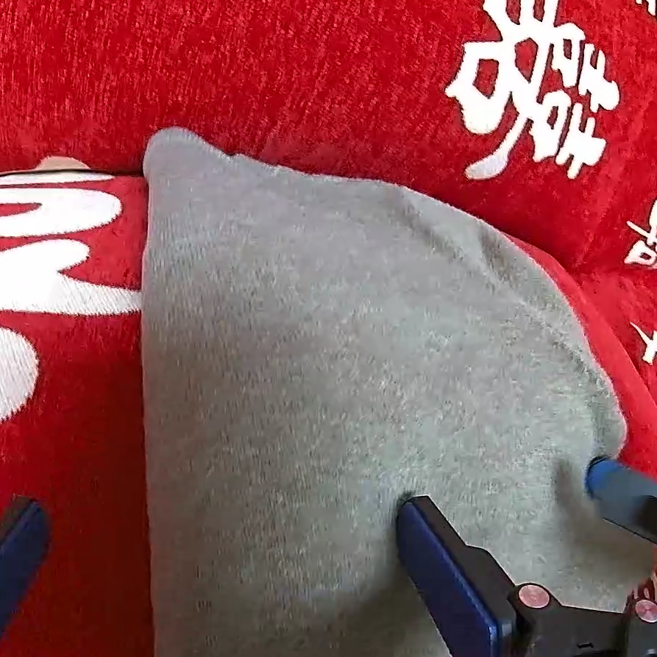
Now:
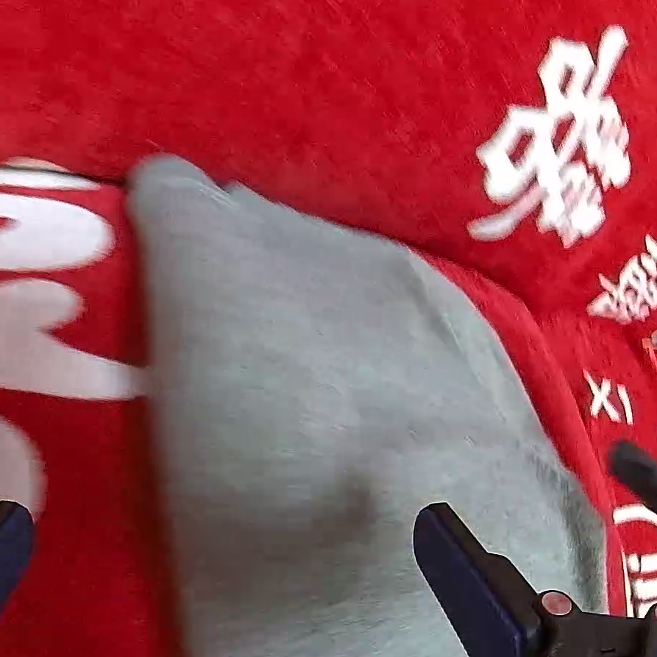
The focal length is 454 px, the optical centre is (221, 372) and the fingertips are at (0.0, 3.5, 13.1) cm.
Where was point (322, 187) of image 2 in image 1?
[308, 146]
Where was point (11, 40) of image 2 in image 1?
[20, 56]
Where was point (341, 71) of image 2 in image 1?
[292, 37]
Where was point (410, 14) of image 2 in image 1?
out of view
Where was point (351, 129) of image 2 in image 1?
[316, 87]
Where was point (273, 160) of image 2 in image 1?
[256, 126]
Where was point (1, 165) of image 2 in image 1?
[32, 171]
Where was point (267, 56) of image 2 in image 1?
[225, 36]
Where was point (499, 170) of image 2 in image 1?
[472, 104]
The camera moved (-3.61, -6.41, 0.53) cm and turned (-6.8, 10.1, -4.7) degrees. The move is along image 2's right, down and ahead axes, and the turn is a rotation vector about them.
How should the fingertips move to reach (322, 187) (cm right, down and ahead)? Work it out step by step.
Match in image 1: (308, 146)
Lens distortion: too large to triangulate
Estimated depth: about 24.7 cm
Right of the camera: about 6.0 cm
Down from the camera: about -10.9 cm
From the fingertips = (right, down, depth) - fingertips = (6.0, -10.9, 24.7) - (0.0, 3.5, 13.1) = (6.0, -14.4, 11.6) cm
Between the fingers? no
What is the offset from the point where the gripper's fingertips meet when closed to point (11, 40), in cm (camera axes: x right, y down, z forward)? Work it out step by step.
Match in image 1: (20, 56)
Lens distortion: too large to triangulate
Estimated depth: about 14.2 cm
Right of the camera: about -9.1 cm
Down from the camera: about -14.5 cm
From the fingertips = (right, down, depth) - fingertips = (-9.1, -14.5, 14.2) - (0.0, 3.5, 13.1) = (-9.1, -18.0, 1.1) cm
Between the fingers? no
